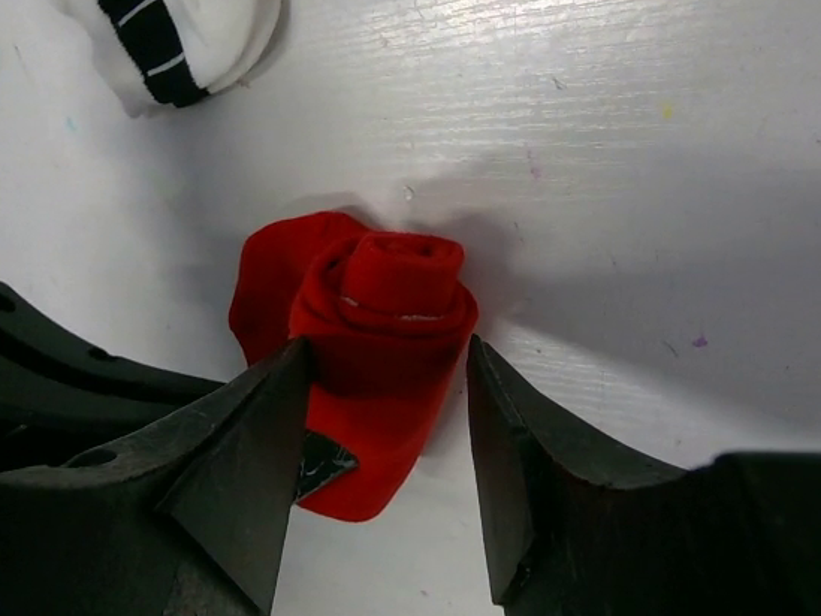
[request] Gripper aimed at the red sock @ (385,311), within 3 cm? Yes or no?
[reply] Yes
